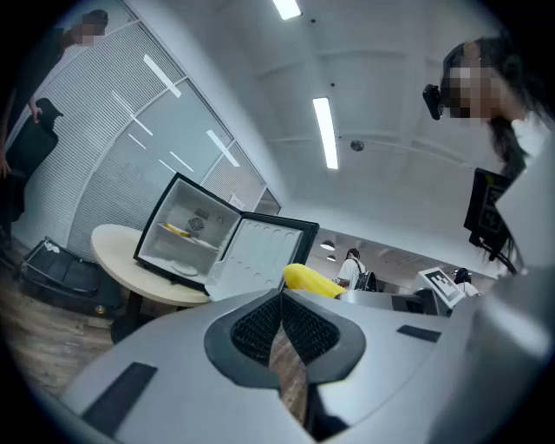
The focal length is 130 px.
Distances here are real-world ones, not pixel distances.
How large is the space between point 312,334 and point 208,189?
190.7 centimetres

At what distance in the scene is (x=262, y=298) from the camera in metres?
0.090

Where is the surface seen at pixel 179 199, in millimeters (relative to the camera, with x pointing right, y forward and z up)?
(-580, 657, 136)

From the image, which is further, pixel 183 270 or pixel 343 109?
pixel 343 109

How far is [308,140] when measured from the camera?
227.2 cm

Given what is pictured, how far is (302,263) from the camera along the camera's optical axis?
37.8 centimetres

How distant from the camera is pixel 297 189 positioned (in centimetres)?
338.9

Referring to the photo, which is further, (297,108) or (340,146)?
(340,146)

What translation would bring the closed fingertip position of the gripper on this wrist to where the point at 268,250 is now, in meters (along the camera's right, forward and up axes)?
(-0.047, 0.362, -0.049)

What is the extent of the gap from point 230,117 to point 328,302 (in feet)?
7.425

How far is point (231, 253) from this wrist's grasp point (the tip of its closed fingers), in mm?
526

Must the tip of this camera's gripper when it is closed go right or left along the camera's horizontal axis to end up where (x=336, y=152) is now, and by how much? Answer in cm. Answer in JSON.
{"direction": "right", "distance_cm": 84.2}

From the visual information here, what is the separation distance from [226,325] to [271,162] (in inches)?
110.05

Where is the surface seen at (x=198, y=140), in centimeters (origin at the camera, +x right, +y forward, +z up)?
(-98.8, 130.1, 100.9)

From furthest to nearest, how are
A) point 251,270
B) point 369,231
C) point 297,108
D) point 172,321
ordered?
point 369,231, point 297,108, point 251,270, point 172,321

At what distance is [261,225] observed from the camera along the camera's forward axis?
55.2cm

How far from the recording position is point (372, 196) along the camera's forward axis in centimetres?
249.2

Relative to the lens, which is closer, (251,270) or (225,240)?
(251,270)

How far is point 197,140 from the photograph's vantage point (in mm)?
1296

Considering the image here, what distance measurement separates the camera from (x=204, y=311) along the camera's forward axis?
0.066m

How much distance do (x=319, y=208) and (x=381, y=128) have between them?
200.0 cm

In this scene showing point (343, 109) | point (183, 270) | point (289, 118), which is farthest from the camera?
point (289, 118)

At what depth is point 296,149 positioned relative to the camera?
2614 millimetres

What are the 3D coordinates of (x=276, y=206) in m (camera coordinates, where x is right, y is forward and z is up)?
(-0.070, 3.338, 0.396)

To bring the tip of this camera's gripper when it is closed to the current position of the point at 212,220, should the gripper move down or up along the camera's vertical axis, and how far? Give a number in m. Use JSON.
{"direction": "up", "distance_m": 0.063}

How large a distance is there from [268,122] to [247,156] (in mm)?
880

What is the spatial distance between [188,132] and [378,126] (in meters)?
2.758
